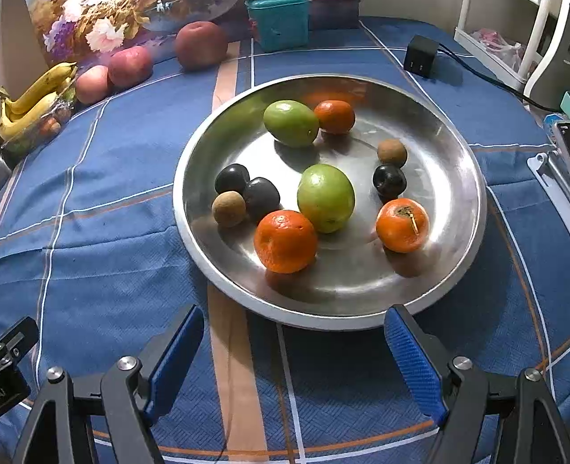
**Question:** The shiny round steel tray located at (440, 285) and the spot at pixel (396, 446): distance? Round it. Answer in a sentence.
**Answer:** A straight line from the shiny round steel tray located at (440, 285) to the spot at pixel (396, 446) would be 10 cm long.

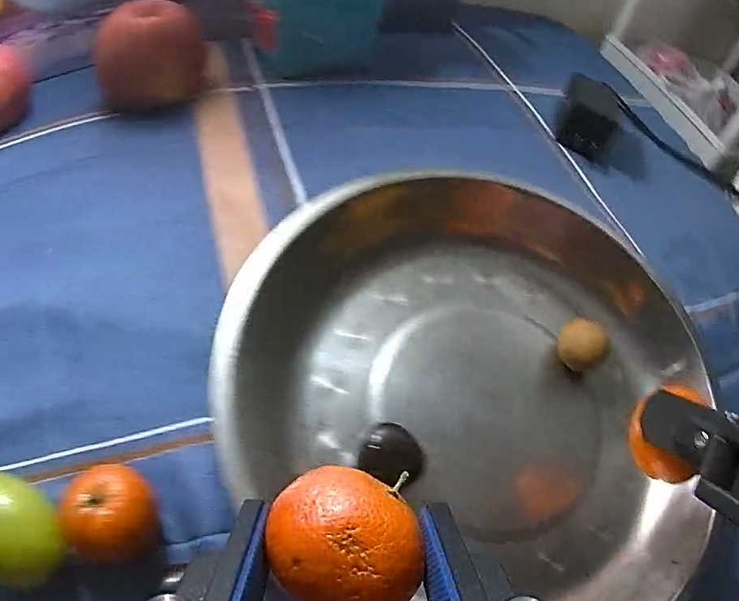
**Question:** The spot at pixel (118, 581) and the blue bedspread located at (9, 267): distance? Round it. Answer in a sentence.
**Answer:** A straight line from the spot at pixel (118, 581) to the blue bedspread located at (9, 267) would be 16 cm long.

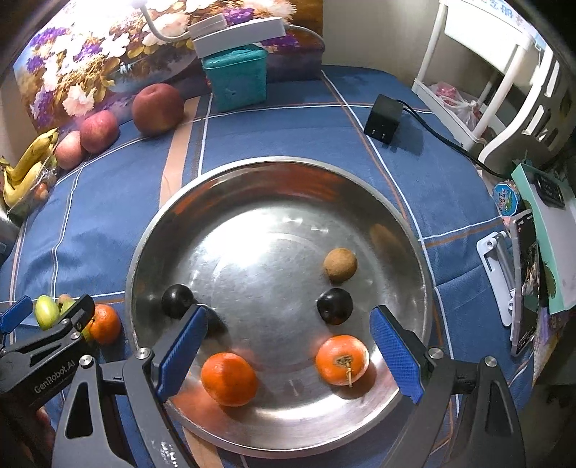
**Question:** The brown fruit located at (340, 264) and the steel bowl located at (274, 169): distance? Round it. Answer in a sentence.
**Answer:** A straight line from the brown fruit located at (340, 264) to the steel bowl located at (274, 169) would be 10 cm long.

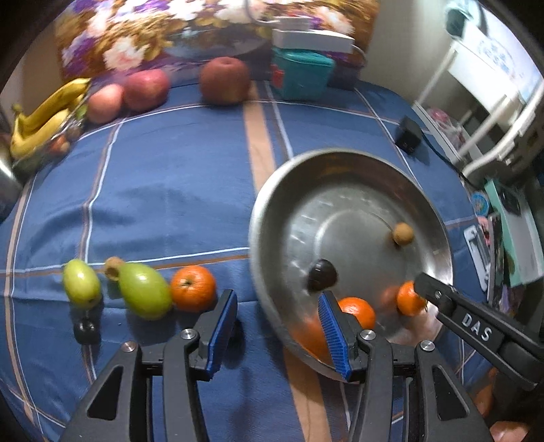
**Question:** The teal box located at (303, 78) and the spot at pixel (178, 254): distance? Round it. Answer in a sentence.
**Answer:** A straight line from the teal box located at (303, 78) to the spot at pixel (178, 254) would be 28 cm long.

